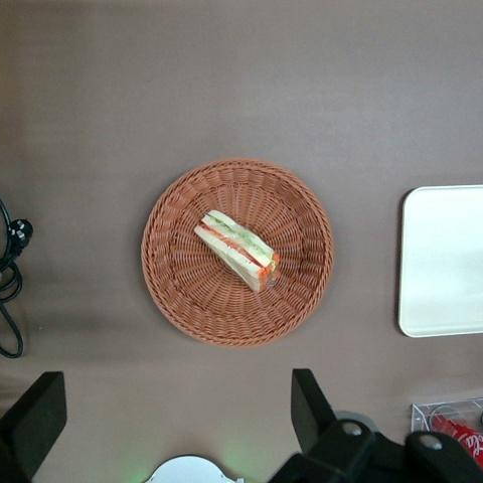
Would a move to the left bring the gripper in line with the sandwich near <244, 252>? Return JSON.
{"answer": false}
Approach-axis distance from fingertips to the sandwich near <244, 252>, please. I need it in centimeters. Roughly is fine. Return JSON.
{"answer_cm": 38}
